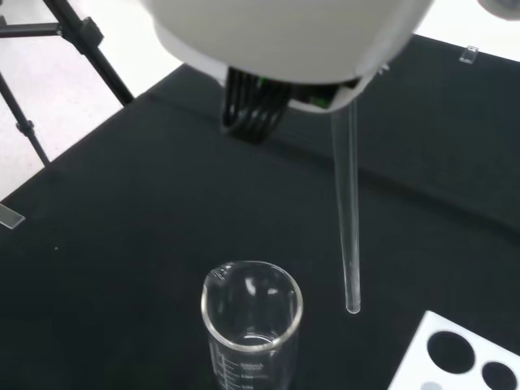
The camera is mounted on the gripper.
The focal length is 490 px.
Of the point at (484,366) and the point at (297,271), the point at (484,366) is higher.
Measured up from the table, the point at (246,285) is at 0.078 m.
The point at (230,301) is 0.068 m above the table.
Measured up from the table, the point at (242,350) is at 0.096 m.
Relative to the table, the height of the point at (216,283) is 0.090 m.
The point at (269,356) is 0.082 m above the table.
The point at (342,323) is 0.000 m above the table.
